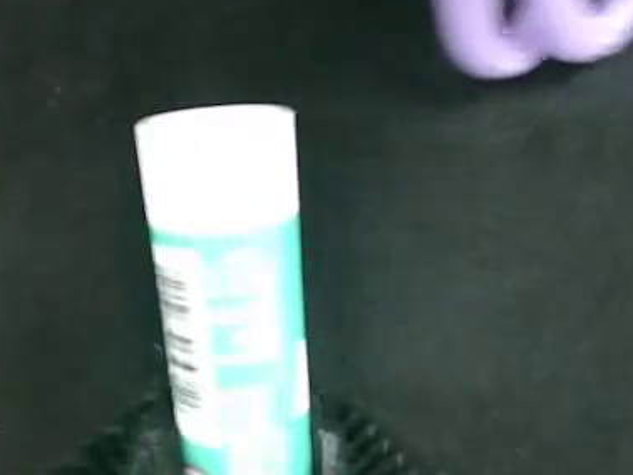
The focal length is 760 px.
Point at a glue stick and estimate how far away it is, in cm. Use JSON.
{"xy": [216, 164], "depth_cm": 10.7}
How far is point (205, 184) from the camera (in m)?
0.108
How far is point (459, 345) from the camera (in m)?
0.138
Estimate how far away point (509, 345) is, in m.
0.138
